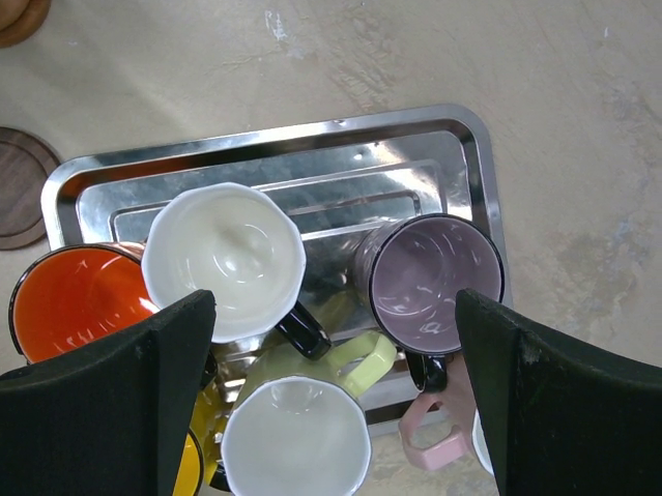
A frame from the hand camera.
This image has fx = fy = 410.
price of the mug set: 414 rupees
Query: which of point <575, 256> and the red-orange mug at <66, 304> does the camera see from farther away
Format: JSON
Result: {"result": "point <575, 256>"}
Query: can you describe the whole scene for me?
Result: a shiny metal tray sits on a worn greyish surface with several mugs crowded on and around it, in colours like orange, purple, yellow-green and pink. two dark gripper fingers reach in from the bottom corners, and some round brown wooden pieces sit at the left edge.
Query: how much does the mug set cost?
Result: the mug set costs 414 rupees.
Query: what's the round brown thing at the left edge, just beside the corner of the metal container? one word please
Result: coaster
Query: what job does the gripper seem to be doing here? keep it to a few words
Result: handling mugs on a tray
Query: The steel tray at <470, 154> — depth? (Unit: mm) Format: JSON
Result: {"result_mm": 338}
